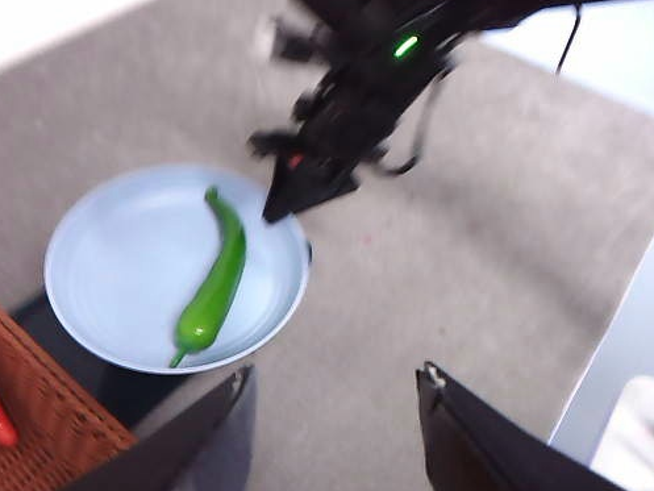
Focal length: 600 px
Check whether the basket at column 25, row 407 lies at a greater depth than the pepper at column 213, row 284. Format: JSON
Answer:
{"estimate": false}
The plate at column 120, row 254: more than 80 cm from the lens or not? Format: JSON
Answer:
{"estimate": false}
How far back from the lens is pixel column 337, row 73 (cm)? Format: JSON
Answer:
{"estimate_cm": 45.1}
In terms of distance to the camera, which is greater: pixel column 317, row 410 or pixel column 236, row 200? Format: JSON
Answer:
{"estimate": "pixel column 236, row 200"}
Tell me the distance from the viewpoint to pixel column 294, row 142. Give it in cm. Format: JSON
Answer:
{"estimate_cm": 50.0}
